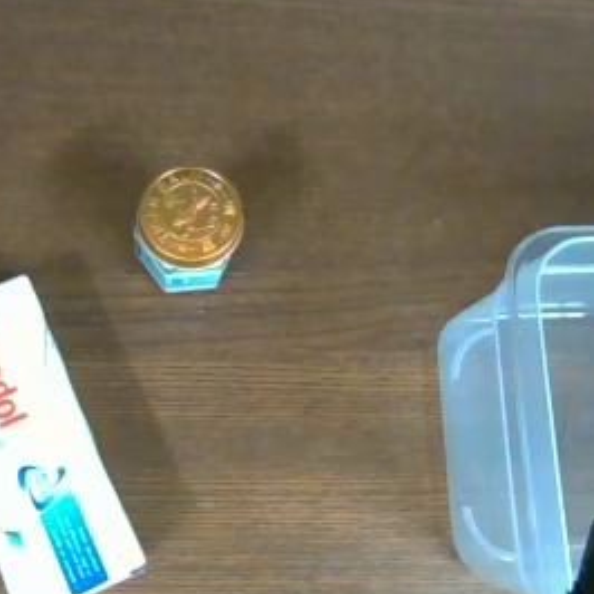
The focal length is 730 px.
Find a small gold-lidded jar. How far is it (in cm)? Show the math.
Pixel: (186, 226)
Opposite edges: (135, 230), (242, 230)
Apparent size = 242 - 135 = 107 px
Actual size ~ 4.0 cm
Distance from the camera = focal length * actual size / apparent size = 730 * 4.0 / 107 = 27.3 cm
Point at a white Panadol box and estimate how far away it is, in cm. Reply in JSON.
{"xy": [21, 445], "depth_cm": 26.5}
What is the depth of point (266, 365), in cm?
31.4
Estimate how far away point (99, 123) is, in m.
0.331
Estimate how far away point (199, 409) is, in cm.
30.7
